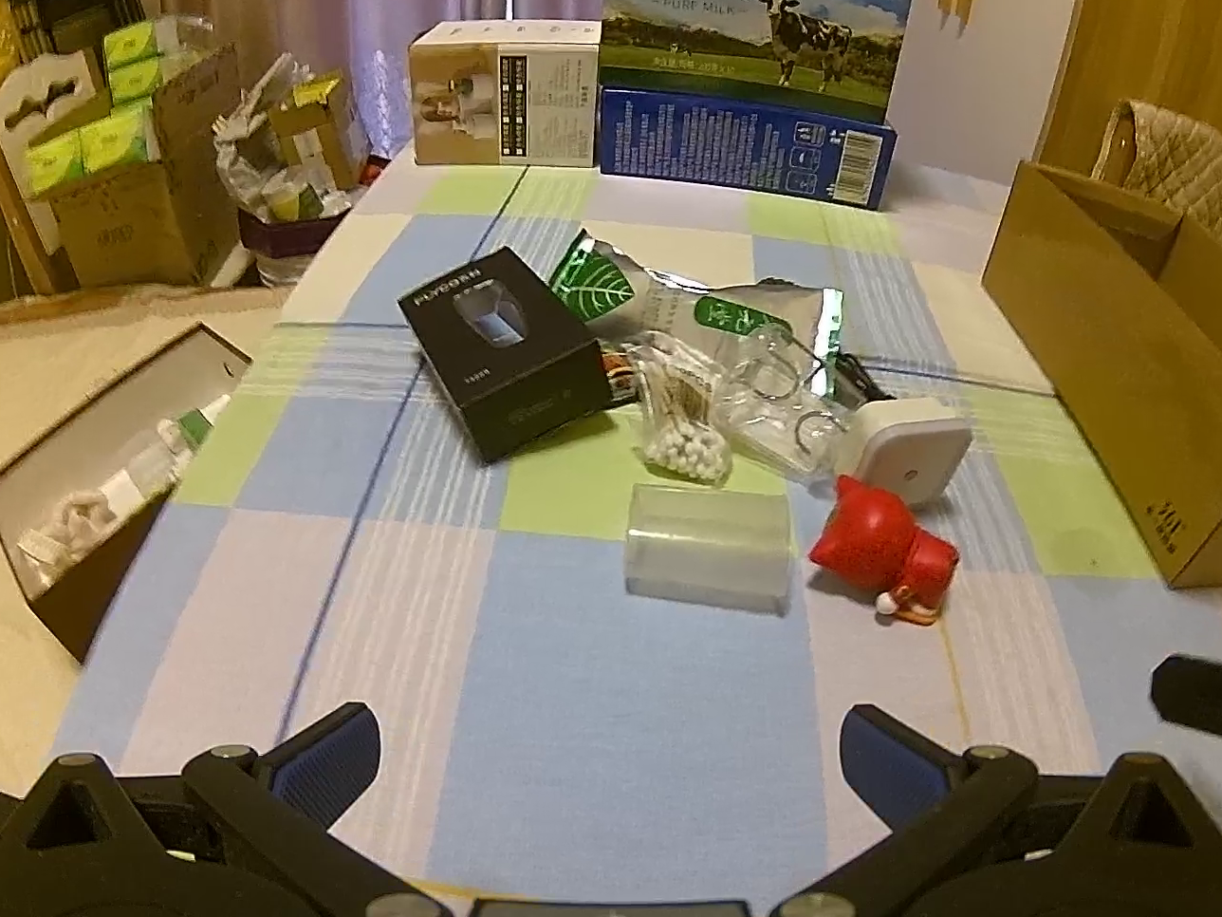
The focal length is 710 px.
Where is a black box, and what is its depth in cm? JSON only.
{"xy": [517, 366], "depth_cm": 34.4}
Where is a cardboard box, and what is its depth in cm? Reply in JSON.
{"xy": [191, 371], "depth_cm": 72.1}
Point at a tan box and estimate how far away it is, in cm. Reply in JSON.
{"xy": [158, 221], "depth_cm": 91.1}
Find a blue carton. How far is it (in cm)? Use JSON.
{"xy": [702, 140], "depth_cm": 58.3}
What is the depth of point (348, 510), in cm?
34.4
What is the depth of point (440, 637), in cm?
29.9
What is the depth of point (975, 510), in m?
0.367
